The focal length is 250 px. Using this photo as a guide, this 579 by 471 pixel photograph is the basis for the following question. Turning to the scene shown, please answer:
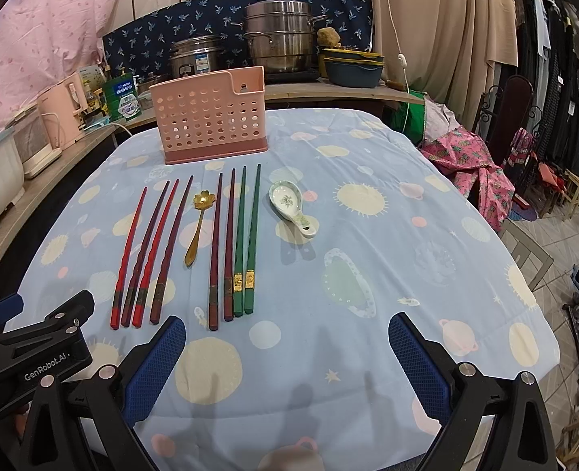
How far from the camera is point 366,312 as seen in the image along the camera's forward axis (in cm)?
18.9

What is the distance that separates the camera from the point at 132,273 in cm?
22.3

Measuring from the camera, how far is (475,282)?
20.1 centimetres

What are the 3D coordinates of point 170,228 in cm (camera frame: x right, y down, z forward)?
(-13.9, -1.0, 27.2)

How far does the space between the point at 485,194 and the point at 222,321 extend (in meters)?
0.919

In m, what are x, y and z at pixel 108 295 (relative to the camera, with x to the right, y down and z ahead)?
(-0.184, 0.058, 0.202)

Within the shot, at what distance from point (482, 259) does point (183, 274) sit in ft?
1.043

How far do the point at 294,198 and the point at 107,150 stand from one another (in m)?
0.752

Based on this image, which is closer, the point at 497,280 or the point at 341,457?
the point at 341,457

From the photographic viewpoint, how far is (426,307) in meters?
0.188

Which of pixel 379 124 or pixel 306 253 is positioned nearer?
pixel 306 253

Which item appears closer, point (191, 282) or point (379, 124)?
point (191, 282)

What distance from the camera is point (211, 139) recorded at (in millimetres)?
382

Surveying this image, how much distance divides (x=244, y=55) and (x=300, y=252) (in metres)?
1.276

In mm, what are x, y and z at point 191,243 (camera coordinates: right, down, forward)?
(-104, 7, 252)

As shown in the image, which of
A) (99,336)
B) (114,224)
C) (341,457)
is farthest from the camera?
(114,224)

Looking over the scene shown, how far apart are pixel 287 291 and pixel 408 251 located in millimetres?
129

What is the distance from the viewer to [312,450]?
11.2 centimetres

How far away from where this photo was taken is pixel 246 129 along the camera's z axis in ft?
1.249

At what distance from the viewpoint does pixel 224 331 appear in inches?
7.05

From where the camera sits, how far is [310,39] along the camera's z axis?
777mm

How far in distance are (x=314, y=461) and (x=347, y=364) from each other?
73mm

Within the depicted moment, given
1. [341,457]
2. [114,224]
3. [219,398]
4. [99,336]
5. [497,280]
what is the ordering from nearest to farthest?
[341,457]
[219,398]
[99,336]
[497,280]
[114,224]
